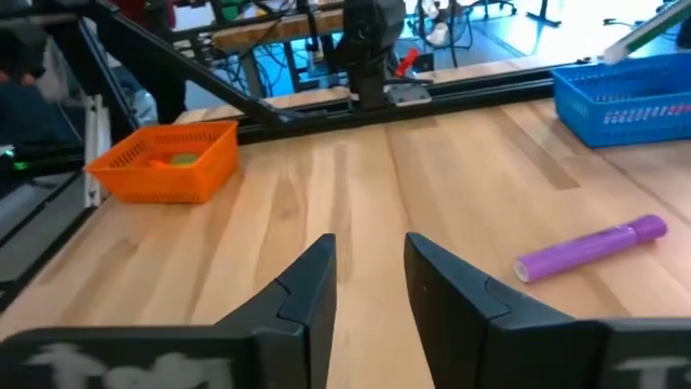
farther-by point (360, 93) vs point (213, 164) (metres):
0.090
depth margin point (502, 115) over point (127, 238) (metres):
0.097
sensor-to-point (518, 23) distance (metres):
3.789
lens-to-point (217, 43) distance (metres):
1.429
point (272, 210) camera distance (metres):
0.379
